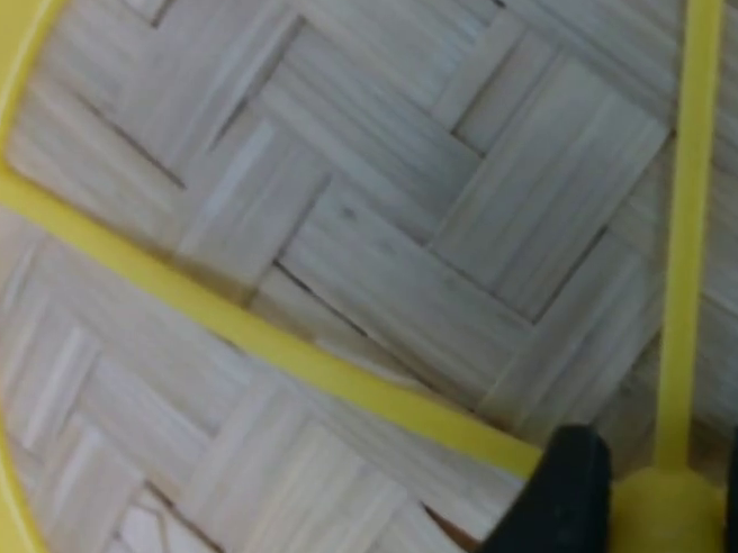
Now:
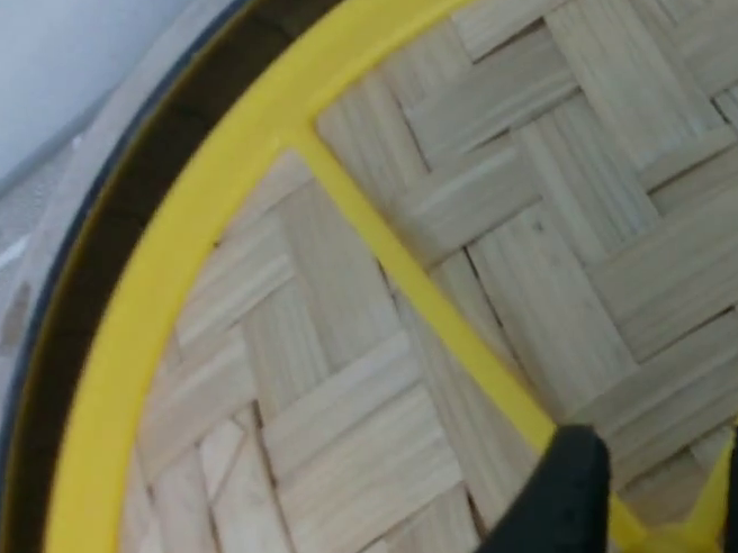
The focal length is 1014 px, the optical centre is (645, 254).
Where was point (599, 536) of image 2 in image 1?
on the gripper
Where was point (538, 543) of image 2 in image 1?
on the gripper
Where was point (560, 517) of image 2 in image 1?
on the gripper
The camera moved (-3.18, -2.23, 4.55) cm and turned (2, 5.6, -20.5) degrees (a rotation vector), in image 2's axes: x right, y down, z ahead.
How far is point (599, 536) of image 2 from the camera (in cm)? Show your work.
Match in image 1: it moves with the camera, so can't triangulate
Estimated depth ≈ 9.7 cm
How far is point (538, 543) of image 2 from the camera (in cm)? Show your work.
Match in image 1: it moves with the camera, so can't triangulate
Estimated depth ≈ 8.9 cm
